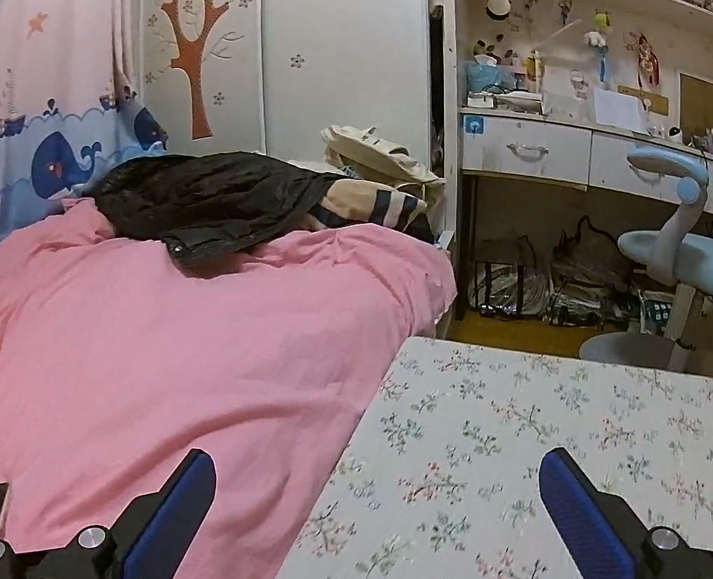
- How much deeper does the beige bag located at (378, 151) sit in the image than the pink bedspread located at (116, 360)?
- 0.661 m
- How much deeper does the desk located at (536, 153) sit in the image than the black jacket located at (208, 203)?
- 0.281 m
- How much deeper does the striped cushion located at (372, 203) sit in the image than the spot at pixel (228, 341)?
- 0.412 m
- How much deeper does the floral cloth located at (542, 439) sit in the image than the spot at pixel (581, 492)?
- 0.284 m
- Hey, which is nearer the camera, the spot at pixel (459, 140) or the spot at pixel (605, 514)?
- The spot at pixel (605, 514)
- How far from the camera would you say the spot at pixel (340, 123) is?
- 1.261 m
- Is distance camera to the spot at pixel (514, 132) smaller than 1.9 m?
- Yep
